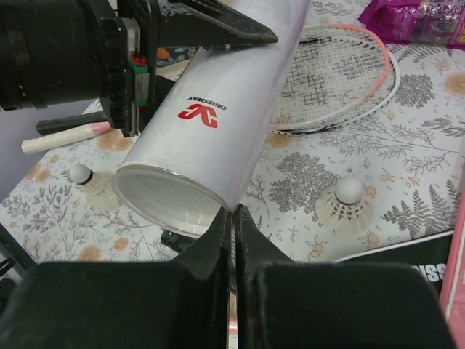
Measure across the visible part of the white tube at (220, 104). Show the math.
Actual size ≈ 5.9 cm
Opposite edges: (179, 77), (266, 135)
Size in pixels = √((266 − 179)² + (135 − 77)²) = 105 px
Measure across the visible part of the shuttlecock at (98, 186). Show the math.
Actual size ≈ 8.3 cm
Opposite edges: (83, 165), (115, 209)
Size in pixels = √((115 − 83)² + (209 − 165)²) = 54 px
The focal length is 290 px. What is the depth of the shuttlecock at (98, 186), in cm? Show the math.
Distance from the camera = focal length × actual size / size in pixels = 290 × 8.3 / 54 = 44.6 cm
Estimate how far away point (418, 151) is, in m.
0.351
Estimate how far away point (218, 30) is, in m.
0.148
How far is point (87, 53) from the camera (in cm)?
15.3
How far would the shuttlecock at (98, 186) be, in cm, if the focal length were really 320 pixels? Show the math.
Distance from the camera = focal length × actual size / size in pixels = 320 × 8.3 / 54 = 49.2 cm
